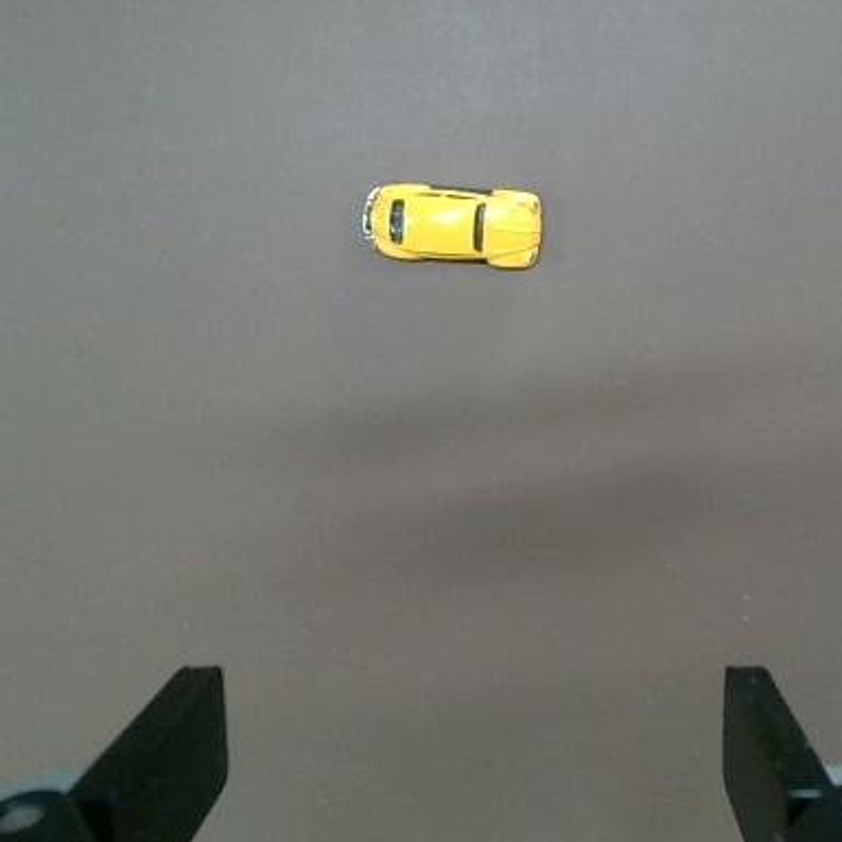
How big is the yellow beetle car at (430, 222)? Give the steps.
Physical size ≈ 11.0 cm
Endpoints: (363, 217), (542, 232)
Apparent size = sqrt((542 - 363)^2 + (232 - 217)^2) = 180 px
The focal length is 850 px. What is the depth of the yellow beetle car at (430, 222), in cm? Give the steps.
Depth = focal length * physical size / apparent size = 850 * 11.0 / 180 = 51.9 cm
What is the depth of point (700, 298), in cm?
54.9
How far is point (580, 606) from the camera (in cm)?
59.2
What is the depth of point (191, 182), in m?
0.530
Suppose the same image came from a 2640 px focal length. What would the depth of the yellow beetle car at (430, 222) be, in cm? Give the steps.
Depth = focal length * physical size / apparent size = 2640 * 11.0 / 180 = 161.3 cm
